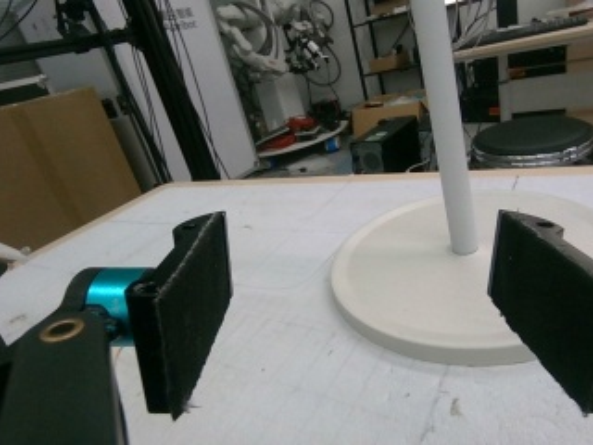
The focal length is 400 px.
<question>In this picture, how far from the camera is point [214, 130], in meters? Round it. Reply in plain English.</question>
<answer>The camera is separated from point [214, 130] by 2.52 m.</answer>
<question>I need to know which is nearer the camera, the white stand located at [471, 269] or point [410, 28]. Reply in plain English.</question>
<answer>Between the white stand located at [471, 269] and point [410, 28], the lens is nearest to the white stand located at [471, 269].</answer>
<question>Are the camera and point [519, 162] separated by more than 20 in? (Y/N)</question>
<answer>Y</answer>
